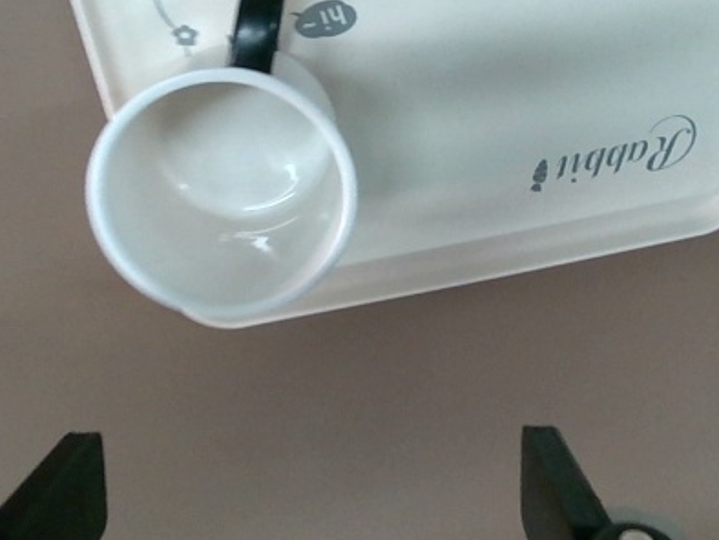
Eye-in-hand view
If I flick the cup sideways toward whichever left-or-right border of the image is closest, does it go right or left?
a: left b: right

a: left

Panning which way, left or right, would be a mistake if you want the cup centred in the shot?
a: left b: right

b: right

